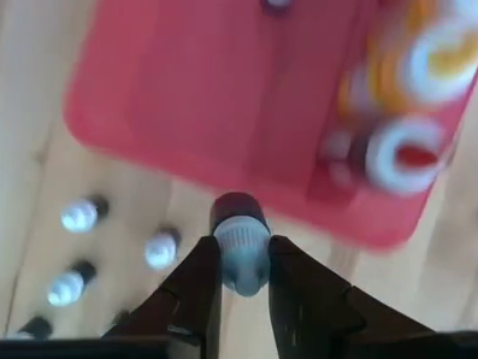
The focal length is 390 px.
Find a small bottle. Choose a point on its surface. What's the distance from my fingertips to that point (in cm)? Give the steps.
Where the fingertips would meet: at (251, 258), depth ≈ 10.9 cm
Small bottle: at (86, 211), depth ≈ 23.1 cm
Ahead = object depth − fingertip depth = 23.1 − 10.9 = 12.2 cm
Right of the fingertips ≈ -8.6 cm
Down from the fingertips ≈ -0.7 cm
Straight-line distance = √(ahead² + right² + down²) = √(12.2² + (-8.6)² + (-0.7)²) = 14.9 cm
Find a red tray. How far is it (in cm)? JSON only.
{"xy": [200, 99], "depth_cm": 25.6}
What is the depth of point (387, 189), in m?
0.168
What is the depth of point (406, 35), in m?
0.171
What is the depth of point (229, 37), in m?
0.251
